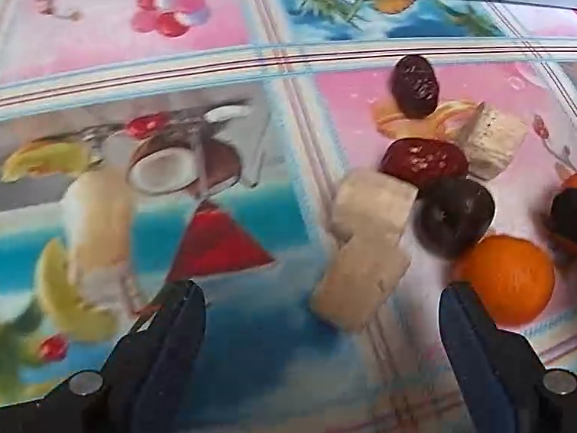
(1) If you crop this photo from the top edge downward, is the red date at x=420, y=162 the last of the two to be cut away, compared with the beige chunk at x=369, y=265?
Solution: no
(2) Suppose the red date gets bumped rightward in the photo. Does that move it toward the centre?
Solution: no
